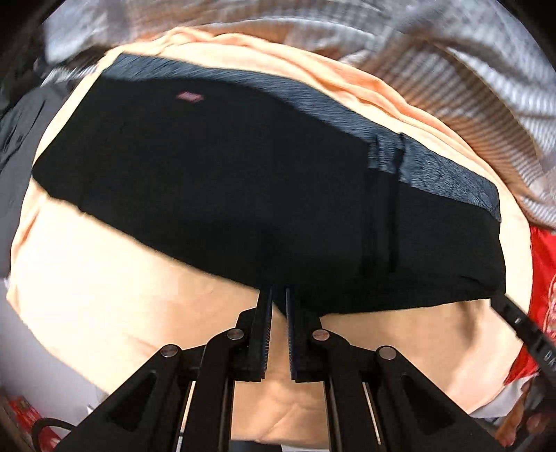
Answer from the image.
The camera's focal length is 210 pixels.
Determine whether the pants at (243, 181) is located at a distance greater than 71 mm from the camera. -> Yes
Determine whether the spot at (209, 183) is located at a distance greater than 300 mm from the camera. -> No
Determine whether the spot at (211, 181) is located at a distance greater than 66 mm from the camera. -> Yes
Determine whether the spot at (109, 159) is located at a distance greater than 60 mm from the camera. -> Yes
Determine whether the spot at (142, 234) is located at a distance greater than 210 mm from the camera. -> No
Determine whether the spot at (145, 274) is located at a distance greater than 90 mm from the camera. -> Yes
